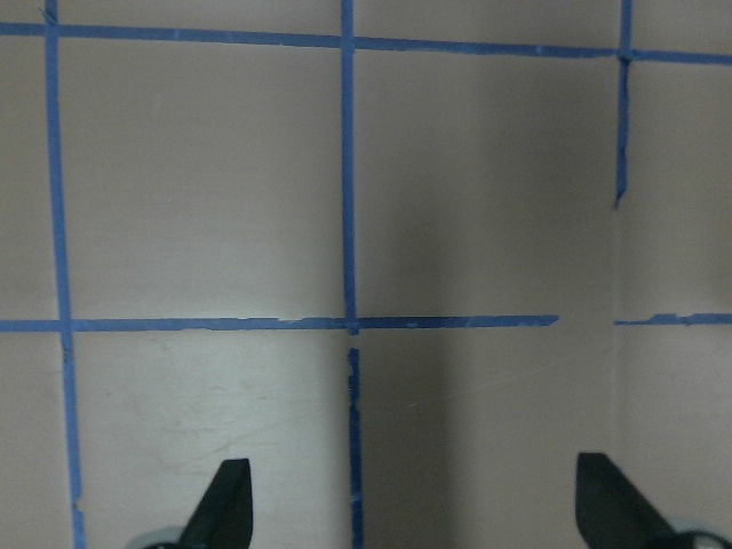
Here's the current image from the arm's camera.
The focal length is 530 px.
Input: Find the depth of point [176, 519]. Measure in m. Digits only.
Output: 0.461
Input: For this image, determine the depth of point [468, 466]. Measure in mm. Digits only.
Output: 469
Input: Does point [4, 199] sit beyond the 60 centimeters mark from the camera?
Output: No.
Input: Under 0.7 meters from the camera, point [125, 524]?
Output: Yes.
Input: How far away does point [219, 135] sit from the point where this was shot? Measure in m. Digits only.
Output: 0.438
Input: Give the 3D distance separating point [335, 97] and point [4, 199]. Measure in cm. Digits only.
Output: 28.7
